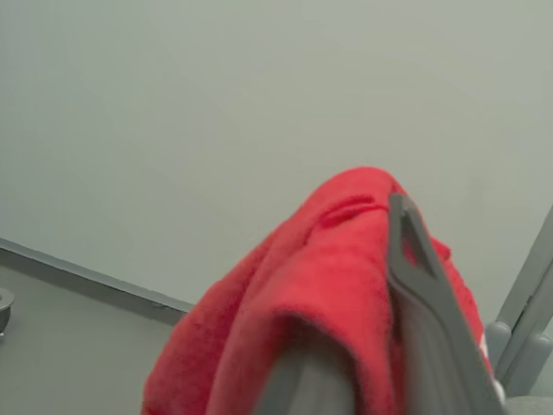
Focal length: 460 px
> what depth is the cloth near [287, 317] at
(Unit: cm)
7.6 cm
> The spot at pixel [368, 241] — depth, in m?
0.087 m
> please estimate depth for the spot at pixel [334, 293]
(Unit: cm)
7.6 cm
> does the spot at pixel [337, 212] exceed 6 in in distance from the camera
no
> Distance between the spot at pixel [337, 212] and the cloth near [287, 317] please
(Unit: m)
0.029 m
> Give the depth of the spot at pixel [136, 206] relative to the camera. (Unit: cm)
77.7 cm
